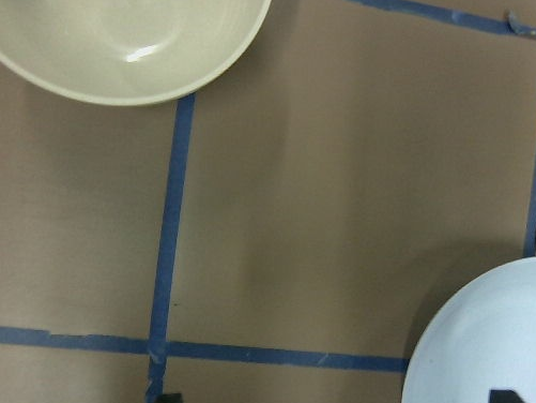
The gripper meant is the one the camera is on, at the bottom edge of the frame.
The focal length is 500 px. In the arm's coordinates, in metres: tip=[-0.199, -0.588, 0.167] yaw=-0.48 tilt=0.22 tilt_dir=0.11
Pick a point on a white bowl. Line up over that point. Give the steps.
White bowl: at (118, 34)
Where the gripper would land: (271, 317)
Error right in the picture ~ -0.087 m
Error up in the picture ~ 0.169 m
Picture right, in the arm's axes = (cos(yaw), sin(yaw)) = (cos(-0.48), sin(-0.48)) = (0.887, -0.462)
Picture up, in the arm's axes = (-sin(yaw), cos(yaw)) = (0.462, 0.887)
Move = error right * picture right + error up * picture up = -0.087 * (0.887, -0.462) + 0.169 * (0.462, 0.887) = (0.001, 0.190) m
New position = tip + move = (-0.199, -0.588) + (0.001, 0.190) = (-0.198, -0.398) m
Distance to move = sqrt(0.001**2 + 0.190**2) = 0.190 m
Lined up to begin with (within 0.02 m)? 0.190 >= 0.02, so no
